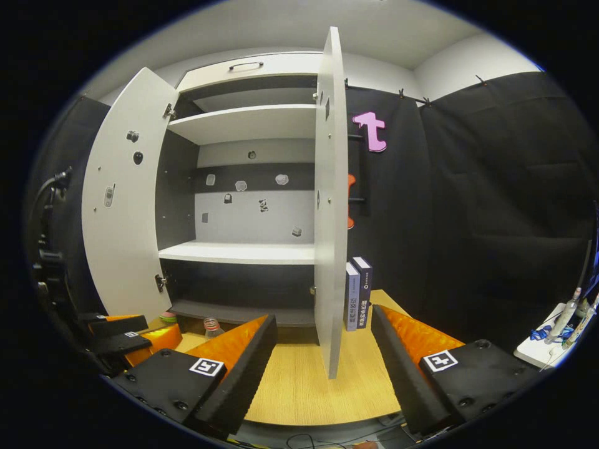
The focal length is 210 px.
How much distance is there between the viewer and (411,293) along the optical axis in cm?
98.6

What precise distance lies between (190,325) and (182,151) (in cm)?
75.5

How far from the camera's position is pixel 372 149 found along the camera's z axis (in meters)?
0.938

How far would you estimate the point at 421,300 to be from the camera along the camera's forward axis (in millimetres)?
985

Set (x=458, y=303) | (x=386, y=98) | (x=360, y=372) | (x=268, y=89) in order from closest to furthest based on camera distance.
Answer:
(x=360, y=372) < (x=268, y=89) < (x=458, y=303) < (x=386, y=98)

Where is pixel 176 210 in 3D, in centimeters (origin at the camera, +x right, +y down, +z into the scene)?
(-45.4, -6.0, 63.1)

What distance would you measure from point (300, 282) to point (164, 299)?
1.844 feet

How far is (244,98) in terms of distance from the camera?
1.996ft

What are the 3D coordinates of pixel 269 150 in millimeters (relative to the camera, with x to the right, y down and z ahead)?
(-132, -350, 777)

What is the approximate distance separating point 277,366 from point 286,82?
1016 millimetres

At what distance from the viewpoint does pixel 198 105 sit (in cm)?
60.2

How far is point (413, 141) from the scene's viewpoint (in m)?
0.922

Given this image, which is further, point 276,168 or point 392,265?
point 392,265

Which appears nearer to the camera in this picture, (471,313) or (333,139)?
(333,139)

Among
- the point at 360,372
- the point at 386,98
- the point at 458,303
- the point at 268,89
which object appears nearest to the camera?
the point at 360,372

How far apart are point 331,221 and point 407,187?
91.3cm

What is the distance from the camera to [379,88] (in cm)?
92.3

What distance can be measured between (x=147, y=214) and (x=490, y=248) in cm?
135.0

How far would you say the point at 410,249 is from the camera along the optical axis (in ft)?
3.172

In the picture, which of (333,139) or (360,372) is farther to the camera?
(360,372)

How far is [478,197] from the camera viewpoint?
67.1cm

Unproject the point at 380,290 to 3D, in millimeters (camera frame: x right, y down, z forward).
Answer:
(444, 421, 988)

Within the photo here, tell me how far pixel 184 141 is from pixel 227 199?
336 millimetres
